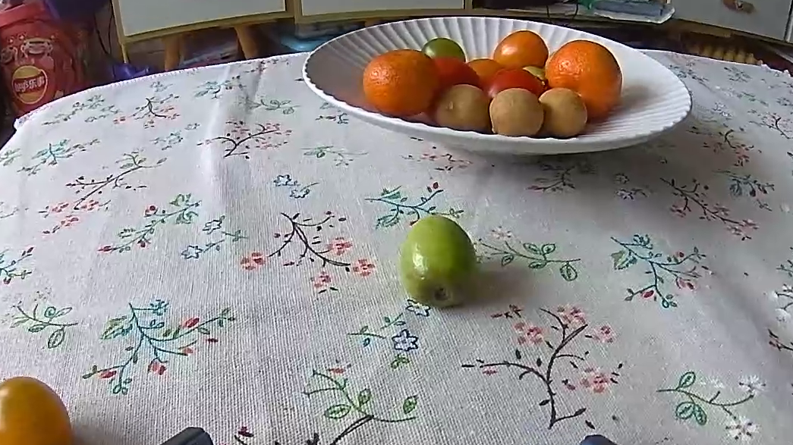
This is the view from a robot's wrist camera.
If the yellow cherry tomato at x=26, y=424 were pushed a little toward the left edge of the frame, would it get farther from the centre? yes
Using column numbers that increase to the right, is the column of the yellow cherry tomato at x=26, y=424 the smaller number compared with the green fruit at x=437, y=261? yes
